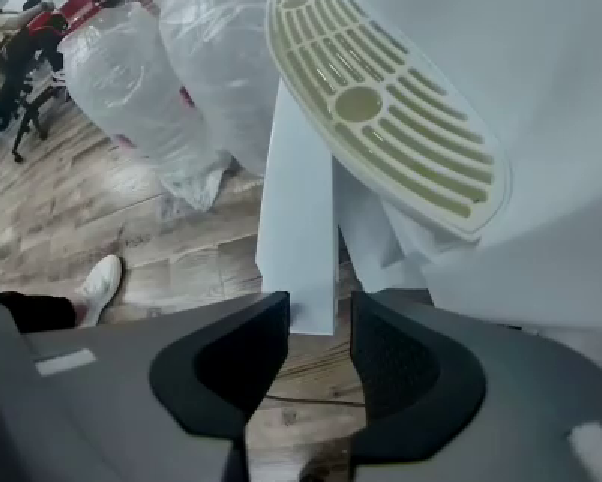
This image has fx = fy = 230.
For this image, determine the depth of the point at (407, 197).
3 inches
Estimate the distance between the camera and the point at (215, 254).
23 inches
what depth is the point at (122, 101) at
12 inches
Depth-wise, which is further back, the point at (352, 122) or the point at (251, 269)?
the point at (251, 269)
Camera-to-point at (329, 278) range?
5 inches
